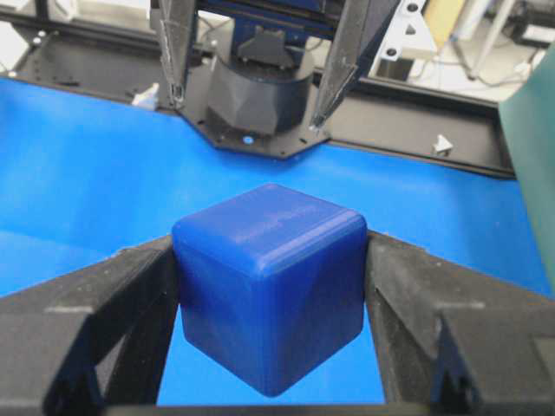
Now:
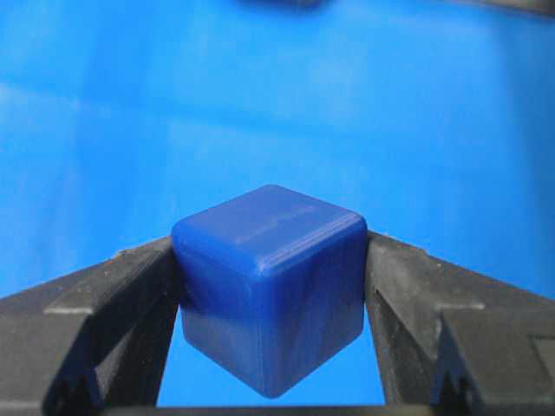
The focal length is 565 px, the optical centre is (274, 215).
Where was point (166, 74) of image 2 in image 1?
[153, 227]
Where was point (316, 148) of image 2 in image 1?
hidden
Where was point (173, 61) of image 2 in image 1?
[161, 215]
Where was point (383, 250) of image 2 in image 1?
on the gripper
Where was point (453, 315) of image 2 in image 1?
on the gripper
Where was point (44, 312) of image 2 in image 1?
on the gripper
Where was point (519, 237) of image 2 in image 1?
hidden
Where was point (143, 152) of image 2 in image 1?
hidden
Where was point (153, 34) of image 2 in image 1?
[144, 191]
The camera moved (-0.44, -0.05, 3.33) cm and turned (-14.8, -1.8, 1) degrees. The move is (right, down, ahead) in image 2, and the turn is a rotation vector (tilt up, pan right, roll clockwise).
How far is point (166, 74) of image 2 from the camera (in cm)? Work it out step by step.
In image 1: (153, 227)
Lens distortion: small
Corrected for the turn = (153, 227) rotated by (14.8, 1.8, -1) degrees = (167, 81)
Parallax in y = 81 - 74 = 7 px, too small to triangulate
Depth ≈ 54.2 cm
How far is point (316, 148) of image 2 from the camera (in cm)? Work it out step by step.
In image 1: hidden, so can't triangulate
Depth ≈ 52.8 cm
